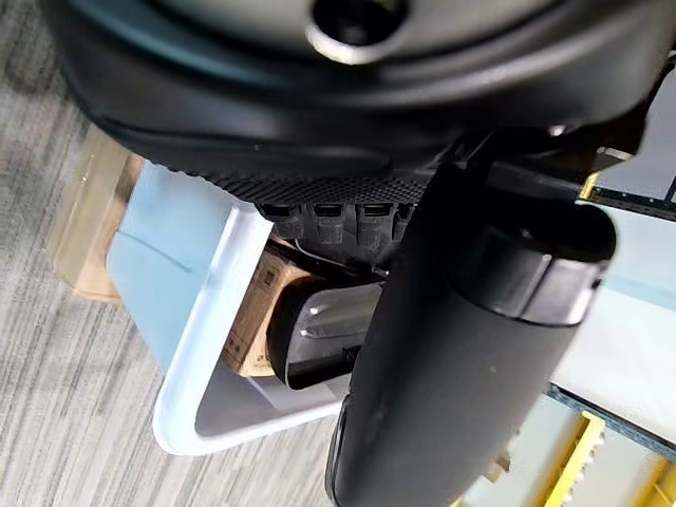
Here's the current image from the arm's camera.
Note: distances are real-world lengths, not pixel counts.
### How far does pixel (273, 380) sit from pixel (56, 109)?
50.8 cm

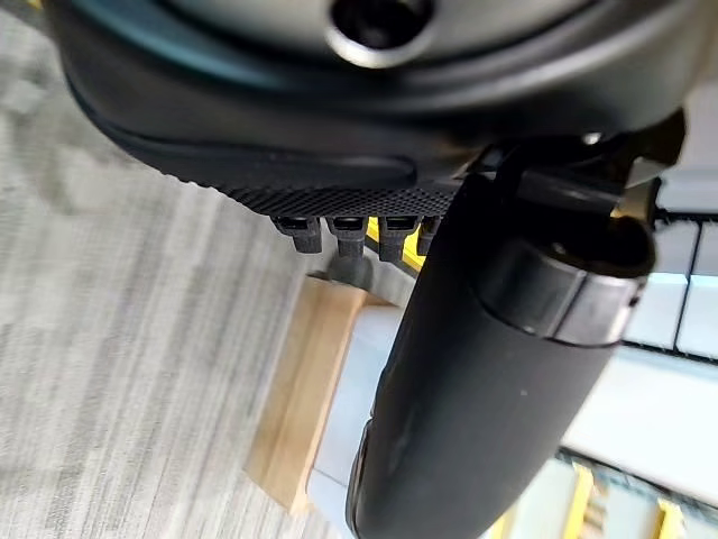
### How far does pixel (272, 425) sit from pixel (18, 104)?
70.8 cm

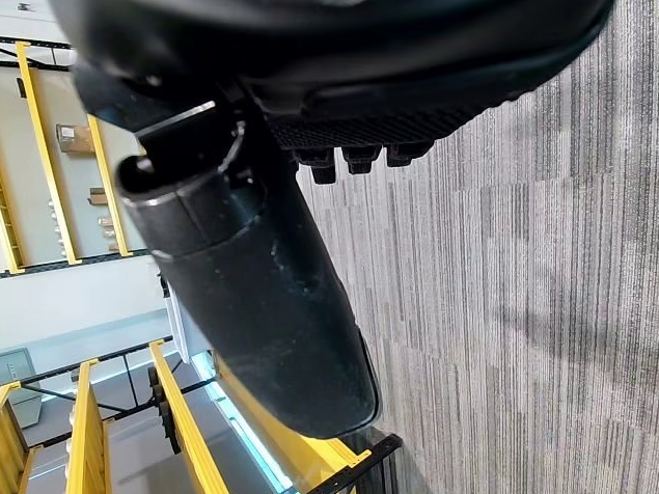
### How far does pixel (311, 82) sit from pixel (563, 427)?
84.3 cm

